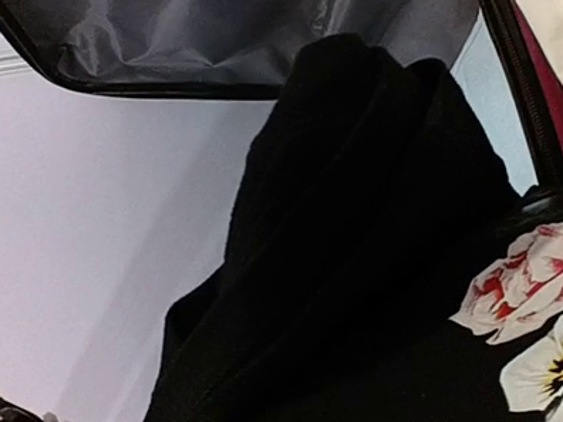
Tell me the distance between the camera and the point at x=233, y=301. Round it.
13 centimeters
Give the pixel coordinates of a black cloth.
x=343, y=310
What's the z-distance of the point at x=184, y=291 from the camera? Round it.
71 centimeters
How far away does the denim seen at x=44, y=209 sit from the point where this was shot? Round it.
I don't see any denim in this image.
